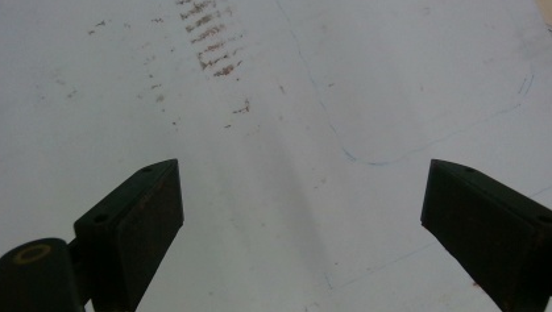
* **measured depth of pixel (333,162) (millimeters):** 226
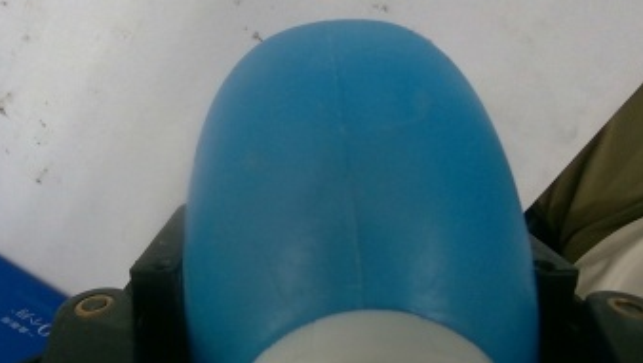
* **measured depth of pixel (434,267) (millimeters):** 64
